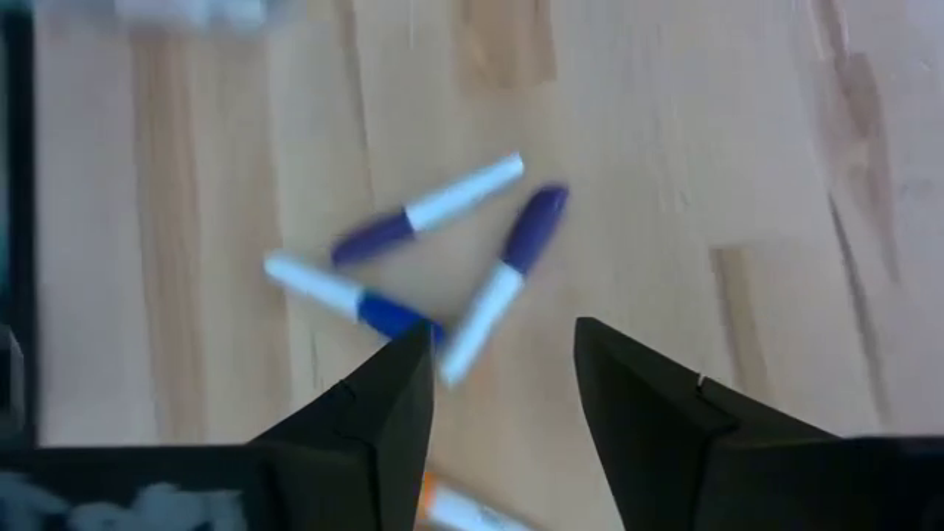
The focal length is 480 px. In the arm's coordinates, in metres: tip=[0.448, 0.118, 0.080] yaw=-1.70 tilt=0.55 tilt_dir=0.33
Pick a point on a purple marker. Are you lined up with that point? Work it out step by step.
Purple marker: at (536, 226)
Going straight down, the gripper lands at: (551, 337)
Offset right in the picture ≈ -0.005 m
Offset up in the picture ≈ 0.043 m
Picture right, in the arm's axes = (cos(yaw), sin(yaw)) = (cos(-1.70), sin(-1.70)) = (-0.129, -0.992)
Picture up, in the arm's axes = (-sin(yaw), cos(yaw)) = (0.992, -0.129)
Move = offset right × picture right + offset up × picture up = -0.005 × (-0.129, -0.992) + 0.043 × (0.992, -0.129) = (0.043, -0.001) m
Target = tip + move = (0.448, 0.118) + (0.043, -0.001) = (0.491, 0.117) m
Length of the move = √(0.043² + (-0.001)²) = 0.043 m
Lined up (within 0.02 m)? 0.043 ≥ 0.02, so no
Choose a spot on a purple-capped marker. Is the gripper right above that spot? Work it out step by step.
Purple-capped marker: at (391, 229)
Going straight down, the gripper lands at: (551, 337)
Offset right in the picture ≈ -0.063 m
Offset up in the picture ≈ 0.043 m
Picture right, in the arm's axes = (cos(yaw), sin(yaw)) = (cos(-1.70), sin(-1.70)) = (-0.129, -0.992)
Picture up, in the arm's axes = (-sin(yaw), cos(yaw)) = (0.992, -0.129)
Move = offset right × picture right + offset up × picture up = -0.063 × (-0.129, -0.992) + 0.043 × (0.992, -0.129) = (0.051, 0.057) m
Target = tip + move = (0.448, 0.118) + (0.051, 0.057) = (0.499, 0.175) m
Length of the move = √(0.051² + 0.057²) = 0.076 m
Lined up (within 0.02 m)? 0.076 ≥ 0.02, so no
